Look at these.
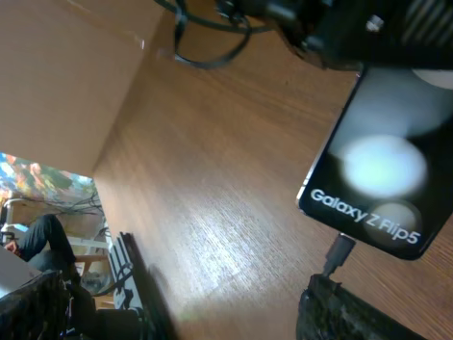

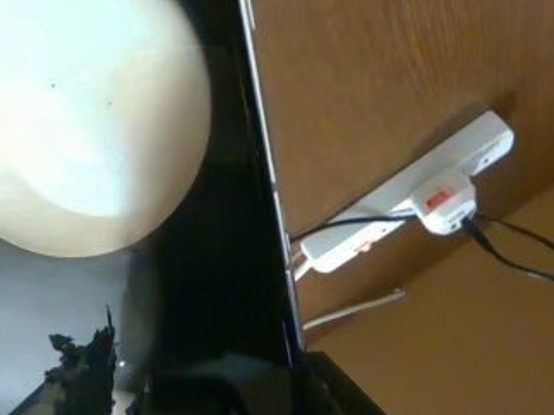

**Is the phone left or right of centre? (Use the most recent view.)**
Left

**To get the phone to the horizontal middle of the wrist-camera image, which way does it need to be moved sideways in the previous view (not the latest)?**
Left

